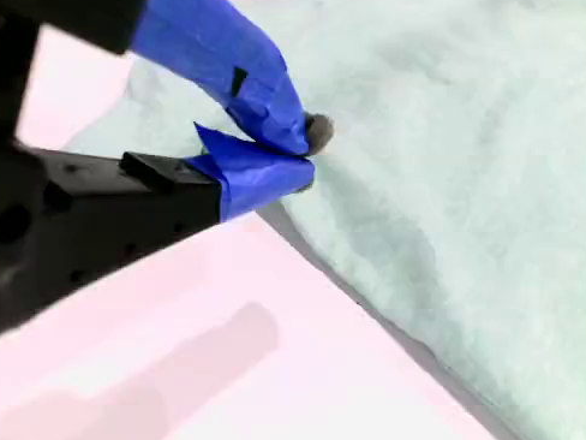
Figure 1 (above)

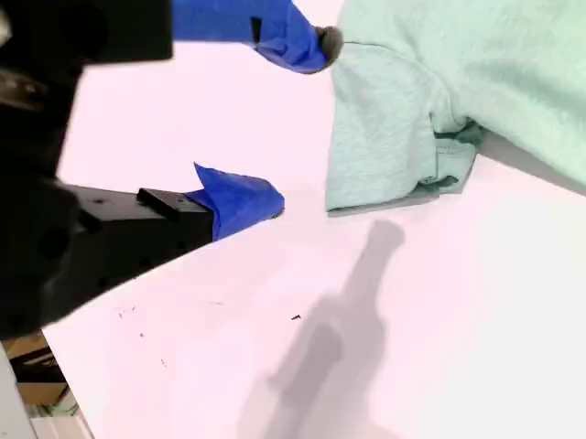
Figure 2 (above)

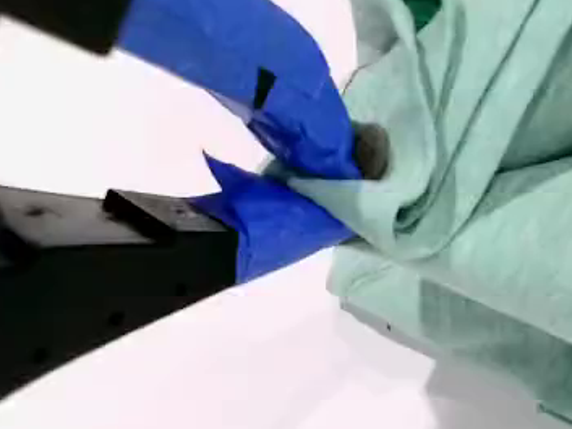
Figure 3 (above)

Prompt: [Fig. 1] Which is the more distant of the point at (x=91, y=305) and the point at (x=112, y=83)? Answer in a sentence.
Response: Of the point at (x=91, y=305) and the point at (x=112, y=83), the one sitting further away is the point at (x=112, y=83).

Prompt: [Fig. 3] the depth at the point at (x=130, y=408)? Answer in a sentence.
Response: From the look of it, the point at (x=130, y=408) is 20.7 centimeters from the camera.

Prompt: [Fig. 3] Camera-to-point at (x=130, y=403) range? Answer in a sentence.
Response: The estimated depth of the point at (x=130, y=403) from the camera is 20.7 centimeters.

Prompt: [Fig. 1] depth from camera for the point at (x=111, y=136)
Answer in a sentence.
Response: The range from the camera to the point at (x=111, y=136) is 16.9 centimeters.

